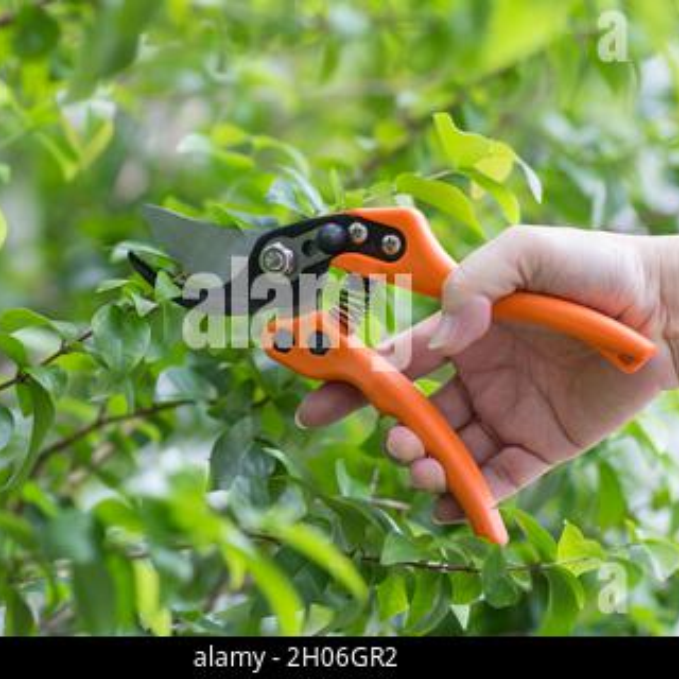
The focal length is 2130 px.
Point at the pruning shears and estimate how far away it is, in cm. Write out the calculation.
Pixel: (334, 338)
Opposite edges: (143, 211), (631, 372)
Span in pixels = sqrt((631 - 143)**2 + (372 - 211)**2) = 514 px
Real span ~ 19.0 cm
Distance from the camera = focal length * real span / span in pixels = 2130 * 19.0 / 514 = 78.7 cm
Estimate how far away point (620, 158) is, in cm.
110.0
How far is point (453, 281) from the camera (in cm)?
77.6
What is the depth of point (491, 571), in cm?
76.2
